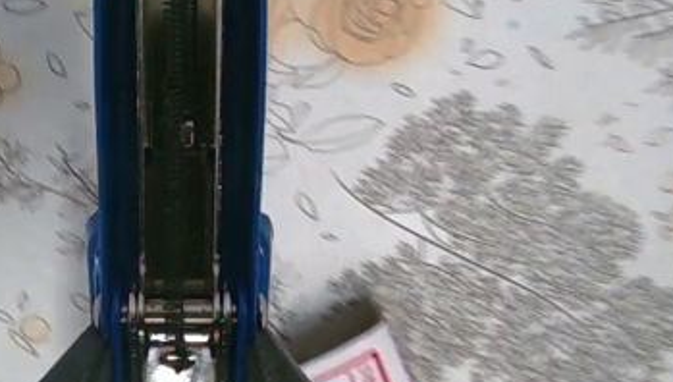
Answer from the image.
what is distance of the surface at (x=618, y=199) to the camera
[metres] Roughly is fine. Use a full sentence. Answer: The camera is separated from the surface at (x=618, y=199) by 0.25 m.
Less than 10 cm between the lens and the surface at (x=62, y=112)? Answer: no
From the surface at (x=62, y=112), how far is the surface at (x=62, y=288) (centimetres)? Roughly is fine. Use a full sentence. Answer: The direct distance between the surface at (x=62, y=112) and the surface at (x=62, y=288) works out to 5 cm.
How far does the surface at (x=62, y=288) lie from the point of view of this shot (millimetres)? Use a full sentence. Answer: Looking through the camera, the surface at (x=62, y=288) is about 201 mm away.
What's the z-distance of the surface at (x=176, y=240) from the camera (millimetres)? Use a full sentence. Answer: In this image, the depth of the surface at (x=176, y=240) is roughly 120 mm.
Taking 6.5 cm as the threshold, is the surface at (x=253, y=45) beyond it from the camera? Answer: yes
